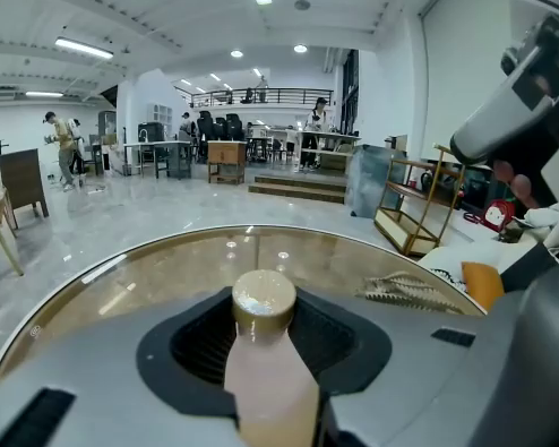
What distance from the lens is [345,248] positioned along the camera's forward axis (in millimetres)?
373

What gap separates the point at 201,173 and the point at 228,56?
10.247 feet

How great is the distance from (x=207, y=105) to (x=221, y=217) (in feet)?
14.841

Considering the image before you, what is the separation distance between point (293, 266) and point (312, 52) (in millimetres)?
5089

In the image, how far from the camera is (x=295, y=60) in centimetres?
323.3

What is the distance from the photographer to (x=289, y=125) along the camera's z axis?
439.4 centimetres

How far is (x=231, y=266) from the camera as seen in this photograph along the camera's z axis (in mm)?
367

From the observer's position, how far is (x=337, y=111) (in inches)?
157.37

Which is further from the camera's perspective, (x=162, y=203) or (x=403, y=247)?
(x=162, y=203)

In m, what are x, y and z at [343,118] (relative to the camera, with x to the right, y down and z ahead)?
(1.837, -2.855, 4.123)

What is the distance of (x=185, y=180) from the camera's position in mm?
2890

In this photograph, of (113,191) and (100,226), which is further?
(113,191)

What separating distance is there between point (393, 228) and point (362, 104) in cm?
303.6

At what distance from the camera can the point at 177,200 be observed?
5.831ft

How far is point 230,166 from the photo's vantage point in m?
2.911

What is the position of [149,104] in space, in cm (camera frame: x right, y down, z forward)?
(-353.6, -324.9, 325.2)

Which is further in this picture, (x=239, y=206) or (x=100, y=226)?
(x=239, y=206)

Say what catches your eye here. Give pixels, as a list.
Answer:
- round tan cap (264,297)
